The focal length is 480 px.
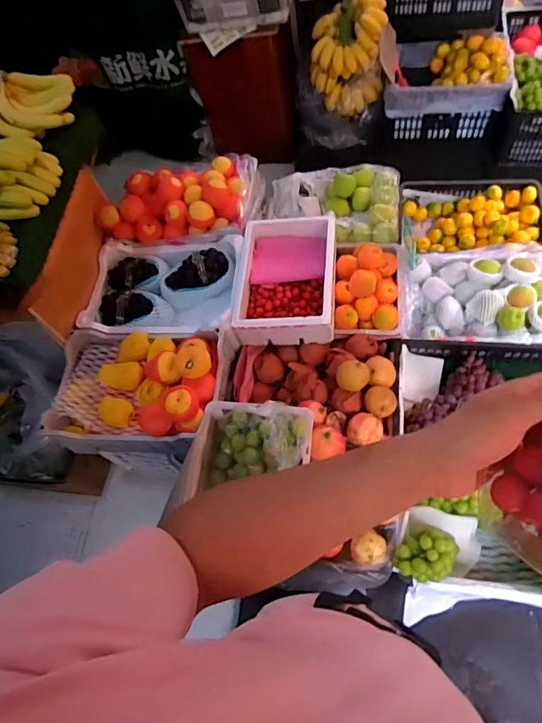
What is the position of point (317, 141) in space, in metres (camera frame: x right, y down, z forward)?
(0.229, -1.081, 2.336)

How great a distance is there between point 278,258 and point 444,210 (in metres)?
0.725

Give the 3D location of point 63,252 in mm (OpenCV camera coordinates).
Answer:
(-673, -353, 1544)

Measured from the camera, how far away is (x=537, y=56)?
197.2 centimetres

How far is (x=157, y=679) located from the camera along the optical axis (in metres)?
0.245

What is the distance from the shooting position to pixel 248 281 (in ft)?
5.259

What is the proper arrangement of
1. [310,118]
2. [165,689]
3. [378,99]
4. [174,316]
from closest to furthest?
[165,689] → [174,316] → [378,99] → [310,118]

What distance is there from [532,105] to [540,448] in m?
2.077

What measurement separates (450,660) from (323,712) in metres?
1.291

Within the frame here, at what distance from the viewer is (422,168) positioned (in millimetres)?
2336

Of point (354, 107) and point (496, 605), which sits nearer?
point (496, 605)

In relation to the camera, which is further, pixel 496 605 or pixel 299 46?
pixel 299 46

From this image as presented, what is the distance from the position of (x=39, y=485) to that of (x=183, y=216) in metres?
1.129

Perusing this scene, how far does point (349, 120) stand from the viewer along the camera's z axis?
224.9 centimetres

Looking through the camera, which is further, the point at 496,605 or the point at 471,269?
the point at 471,269

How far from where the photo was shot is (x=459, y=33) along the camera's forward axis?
2.139 meters

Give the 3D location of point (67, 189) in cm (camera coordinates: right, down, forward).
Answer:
(-56.8, -48.0, 133.2)

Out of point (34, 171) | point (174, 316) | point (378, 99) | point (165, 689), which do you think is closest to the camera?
point (165, 689)

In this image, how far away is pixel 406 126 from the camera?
7.261 feet

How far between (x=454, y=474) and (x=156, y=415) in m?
1.089

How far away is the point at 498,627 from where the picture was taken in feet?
4.369

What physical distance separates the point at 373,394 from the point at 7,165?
1.148 meters

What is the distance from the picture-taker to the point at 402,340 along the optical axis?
1.463 metres
